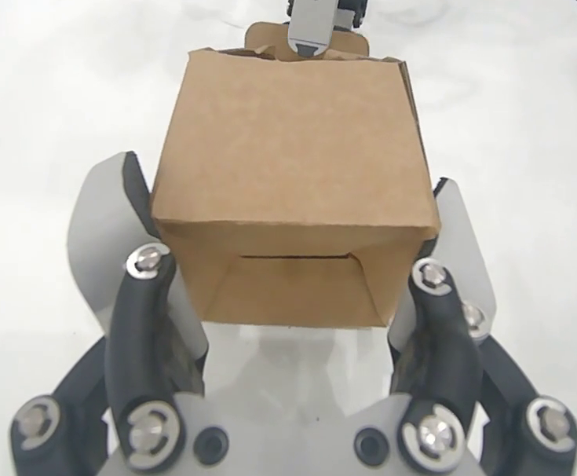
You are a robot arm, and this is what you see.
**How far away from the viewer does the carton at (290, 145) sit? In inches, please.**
The distance from the camera to the carton at (290, 145) is 4.4in.

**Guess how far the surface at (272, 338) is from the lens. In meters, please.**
The surface at (272, 338) lies at roughly 0.170m from the camera.

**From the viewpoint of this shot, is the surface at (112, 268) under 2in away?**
no

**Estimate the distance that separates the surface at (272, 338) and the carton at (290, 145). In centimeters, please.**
The surface at (272, 338) and the carton at (290, 145) sit about 9.1cm from each other.

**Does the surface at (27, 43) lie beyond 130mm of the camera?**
yes

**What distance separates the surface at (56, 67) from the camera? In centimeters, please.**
The surface at (56, 67) is at a depth of 23.1cm.

